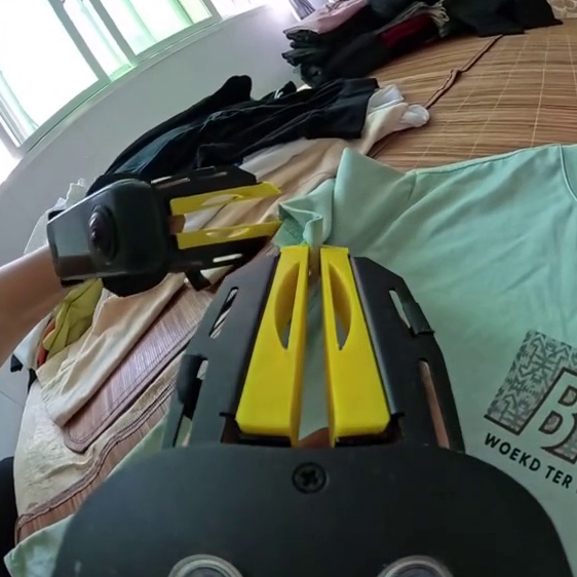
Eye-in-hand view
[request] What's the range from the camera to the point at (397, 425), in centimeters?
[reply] About 6.0 cm.
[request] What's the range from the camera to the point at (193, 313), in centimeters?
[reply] About 32.7 cm.
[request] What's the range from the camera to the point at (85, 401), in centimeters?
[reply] About 32.0 cm.
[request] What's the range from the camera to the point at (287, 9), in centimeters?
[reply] About 145.4 cm.
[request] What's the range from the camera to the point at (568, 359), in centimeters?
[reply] About 10.6 cm.
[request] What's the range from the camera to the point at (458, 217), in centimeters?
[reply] About 20.5 cm.
